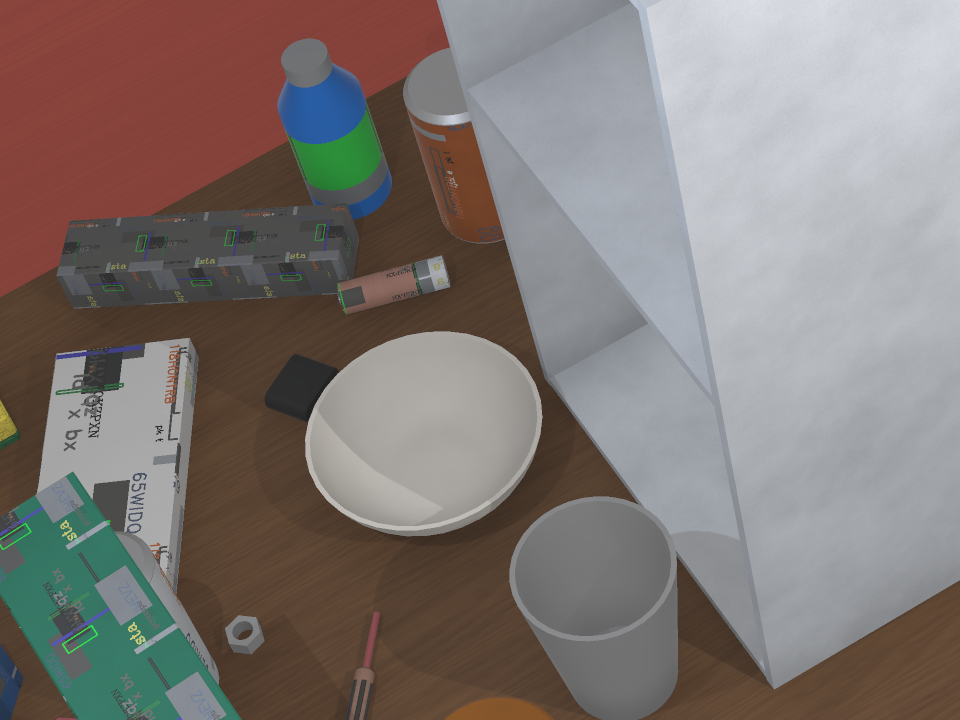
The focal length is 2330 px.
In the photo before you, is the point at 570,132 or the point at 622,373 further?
the point at 622,373

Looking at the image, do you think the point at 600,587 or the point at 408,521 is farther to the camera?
the point at 408,521

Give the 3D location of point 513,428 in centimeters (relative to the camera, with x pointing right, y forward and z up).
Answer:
(2.0, 139.5, -4.1)

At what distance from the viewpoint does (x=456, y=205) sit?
1.48 metres

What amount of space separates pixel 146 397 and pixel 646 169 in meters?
0.43

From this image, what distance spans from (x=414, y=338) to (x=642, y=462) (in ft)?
0.52

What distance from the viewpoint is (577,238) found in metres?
1.35

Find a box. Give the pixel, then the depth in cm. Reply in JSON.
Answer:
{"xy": [127, 437], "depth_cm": 143.9}

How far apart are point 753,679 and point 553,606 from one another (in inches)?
4.66

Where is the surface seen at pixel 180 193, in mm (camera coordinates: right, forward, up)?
(-240, 1864, 133)

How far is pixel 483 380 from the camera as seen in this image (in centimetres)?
141.3

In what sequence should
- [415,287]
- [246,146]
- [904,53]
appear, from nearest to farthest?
[904,53]
[415,287]
[246,146]

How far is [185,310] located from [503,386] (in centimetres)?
24.4

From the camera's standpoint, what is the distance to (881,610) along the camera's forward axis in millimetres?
1272

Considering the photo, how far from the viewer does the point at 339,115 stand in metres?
1.47

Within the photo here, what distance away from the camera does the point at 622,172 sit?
1165mm

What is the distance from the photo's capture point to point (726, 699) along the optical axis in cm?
127.6

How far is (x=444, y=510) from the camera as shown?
1.38 m

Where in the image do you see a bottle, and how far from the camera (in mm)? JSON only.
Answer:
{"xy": [331, 131], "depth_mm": 1476}
